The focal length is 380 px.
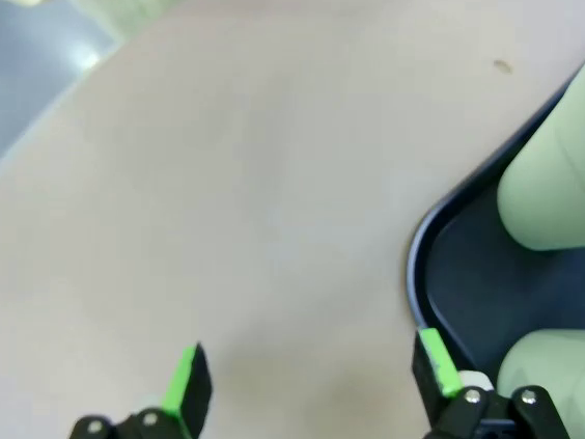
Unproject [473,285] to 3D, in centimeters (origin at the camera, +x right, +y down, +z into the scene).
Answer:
(11.6, 4.3, 22.0)

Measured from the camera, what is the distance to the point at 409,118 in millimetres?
247

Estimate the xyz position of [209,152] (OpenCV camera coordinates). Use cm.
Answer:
(-6.1, -4.9, 26.9)

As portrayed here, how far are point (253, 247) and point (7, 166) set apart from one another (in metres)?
0.289

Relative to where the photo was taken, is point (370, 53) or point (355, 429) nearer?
point (355, 429)

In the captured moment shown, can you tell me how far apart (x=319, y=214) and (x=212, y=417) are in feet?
0.530

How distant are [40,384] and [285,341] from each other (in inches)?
9.27

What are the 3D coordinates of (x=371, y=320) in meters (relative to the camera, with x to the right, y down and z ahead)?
(0.050, 0.064, 0.230)

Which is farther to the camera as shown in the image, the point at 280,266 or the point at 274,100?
the point at 274,100

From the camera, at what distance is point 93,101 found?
301 millimetres

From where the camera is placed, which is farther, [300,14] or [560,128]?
[300,14]

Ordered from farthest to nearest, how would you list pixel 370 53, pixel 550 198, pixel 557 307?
pixel 370 53 > pixel 557 307 > pixel 550 198

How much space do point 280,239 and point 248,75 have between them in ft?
0.424

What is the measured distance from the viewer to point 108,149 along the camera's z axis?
0.287 metres

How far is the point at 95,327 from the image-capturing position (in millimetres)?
262

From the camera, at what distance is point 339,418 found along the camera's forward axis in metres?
0.222

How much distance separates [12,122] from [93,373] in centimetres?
172.7

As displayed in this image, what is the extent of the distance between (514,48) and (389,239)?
0.187m

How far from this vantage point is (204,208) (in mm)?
262

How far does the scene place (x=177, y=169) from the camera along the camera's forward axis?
0.889 ft

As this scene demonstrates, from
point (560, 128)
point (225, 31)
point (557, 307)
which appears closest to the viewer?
point (560, 128)

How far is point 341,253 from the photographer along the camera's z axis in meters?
0.240

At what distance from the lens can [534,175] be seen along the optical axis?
15.8cm
